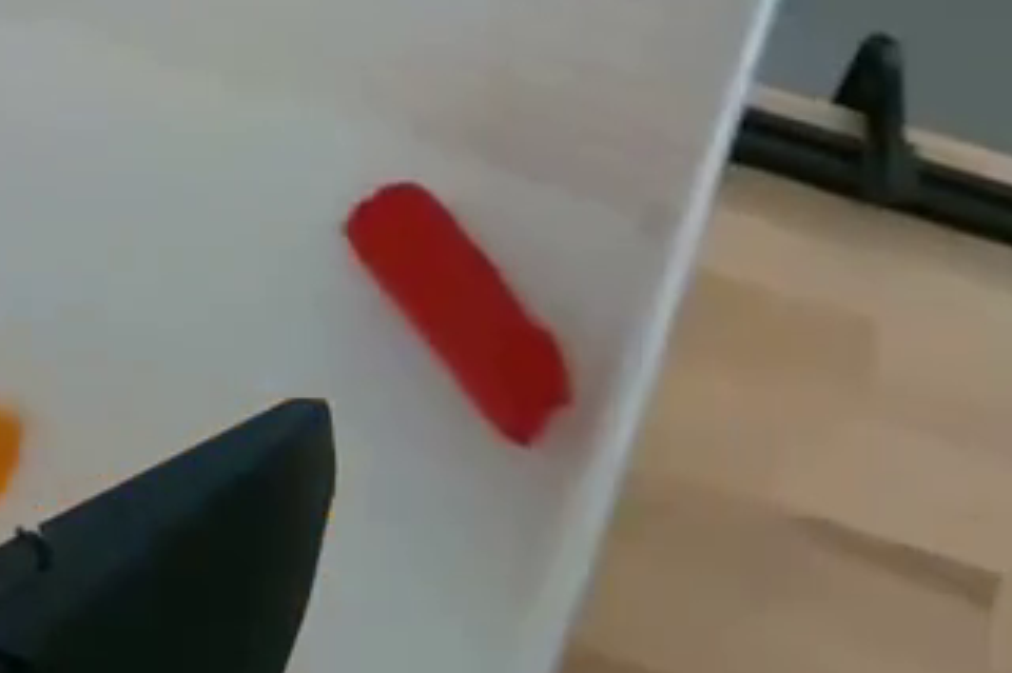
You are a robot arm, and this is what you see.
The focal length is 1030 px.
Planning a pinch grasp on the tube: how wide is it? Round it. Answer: 4 centimetres
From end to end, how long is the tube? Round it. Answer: 12 centimetres
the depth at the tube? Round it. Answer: 40 centimetres
